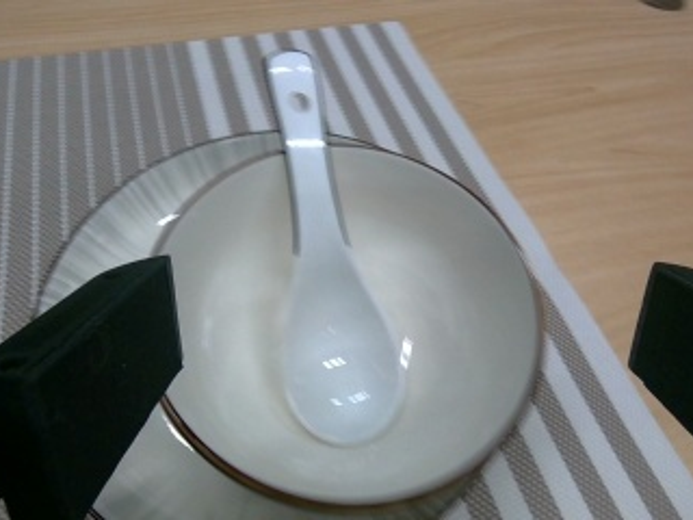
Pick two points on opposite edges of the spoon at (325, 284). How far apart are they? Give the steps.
Physical span: about 13.2 cm
Edge pixels: (279, 55), (357, 442)
Apparent span = sqrt((357 - 279)^2 + (442 - 55)^2) = 395 px
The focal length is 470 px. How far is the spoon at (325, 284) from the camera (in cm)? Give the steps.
Depth = focal length * physical span / apparent span = 470 * 13.2 / 395 = 15.7 cm
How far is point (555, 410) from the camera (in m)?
0.200
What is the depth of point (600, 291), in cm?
23.6
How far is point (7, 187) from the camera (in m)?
0.234
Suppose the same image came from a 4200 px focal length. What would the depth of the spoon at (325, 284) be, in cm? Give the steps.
Depth = focal length * physical span / apparent span = 4200 * 13.2 / 395 = 140.4 cm
